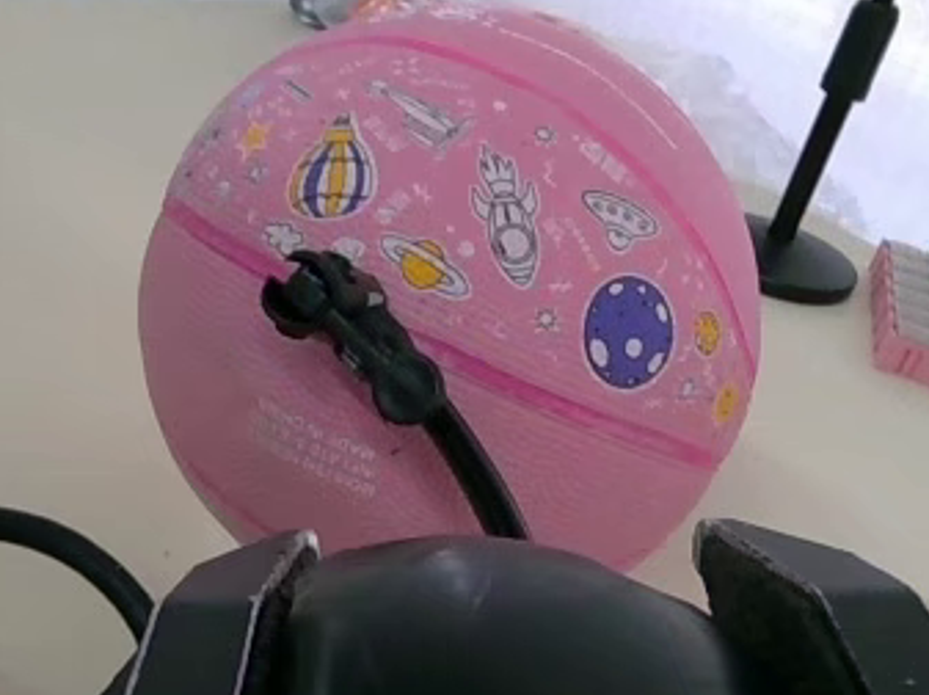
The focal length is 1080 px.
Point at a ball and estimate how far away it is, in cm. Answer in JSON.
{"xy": [547, 222], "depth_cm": 23.1}
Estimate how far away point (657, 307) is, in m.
0.240
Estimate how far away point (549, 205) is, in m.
0.232
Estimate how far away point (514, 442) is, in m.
0.233
